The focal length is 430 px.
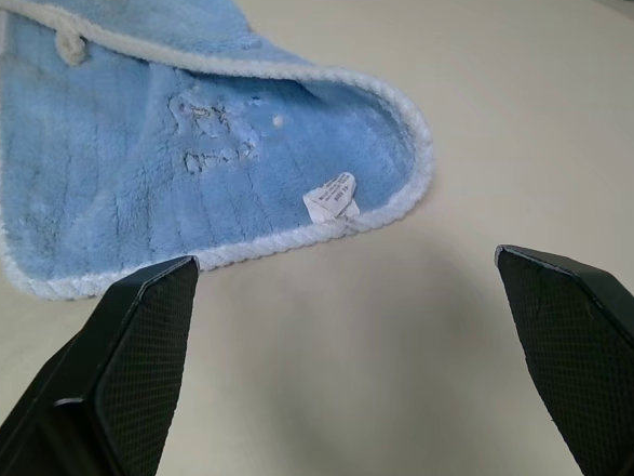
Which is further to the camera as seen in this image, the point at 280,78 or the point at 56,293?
the point at 280,78

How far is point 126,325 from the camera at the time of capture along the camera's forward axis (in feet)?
0.213

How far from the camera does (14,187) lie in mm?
173

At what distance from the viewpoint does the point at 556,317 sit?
0.079 meters

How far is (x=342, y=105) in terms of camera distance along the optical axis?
21.8 cm

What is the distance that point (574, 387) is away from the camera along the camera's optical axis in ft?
0.243

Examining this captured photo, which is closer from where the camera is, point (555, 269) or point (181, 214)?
point (555, 269)

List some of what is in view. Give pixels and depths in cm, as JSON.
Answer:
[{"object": "white tag", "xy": [332, 197], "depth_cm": 19.8}]

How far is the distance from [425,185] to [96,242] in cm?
14.9

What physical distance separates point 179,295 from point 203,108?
0.493ft

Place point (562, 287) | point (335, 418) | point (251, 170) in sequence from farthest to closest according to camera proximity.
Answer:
point (251, 170) > point (335, 418) > point (562, 287)

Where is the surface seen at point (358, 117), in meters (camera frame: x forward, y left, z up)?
(0.220, -0.021, 0.062)

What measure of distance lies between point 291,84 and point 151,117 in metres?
0.072

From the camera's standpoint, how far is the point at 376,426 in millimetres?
141

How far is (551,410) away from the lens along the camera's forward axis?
3.17 inches

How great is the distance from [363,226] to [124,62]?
157mm

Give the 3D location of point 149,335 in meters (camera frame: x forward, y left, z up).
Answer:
(0.071, 0.028, -0.017)

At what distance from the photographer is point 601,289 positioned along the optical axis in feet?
0.236
